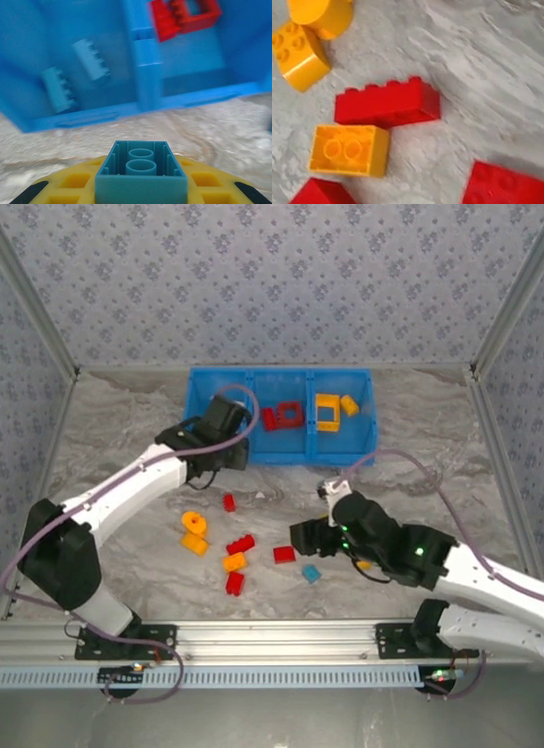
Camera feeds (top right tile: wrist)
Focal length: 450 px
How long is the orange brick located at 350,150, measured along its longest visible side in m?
0.052 m
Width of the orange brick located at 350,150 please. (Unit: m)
0.032 m
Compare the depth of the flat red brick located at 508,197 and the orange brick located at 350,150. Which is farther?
the orange brick
